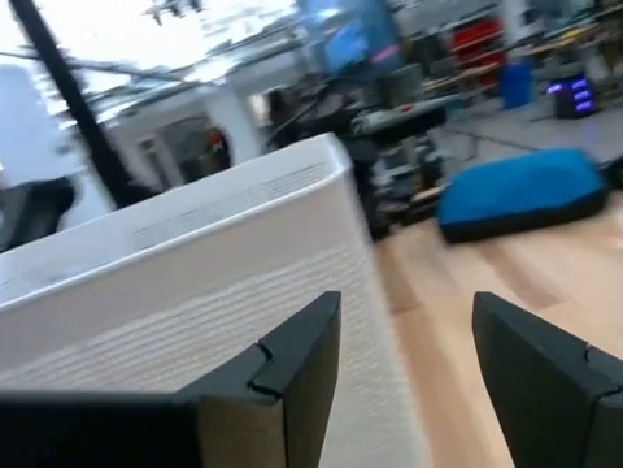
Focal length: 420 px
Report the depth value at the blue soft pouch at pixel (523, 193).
Close to 603 millimeters.

